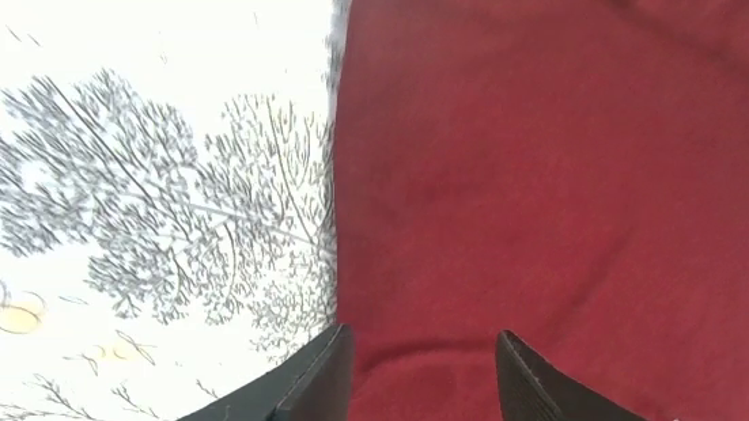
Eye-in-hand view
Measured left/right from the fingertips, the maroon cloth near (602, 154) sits 6.8 centimetres right.
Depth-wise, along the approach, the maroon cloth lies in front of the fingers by 8.1 centimetres.
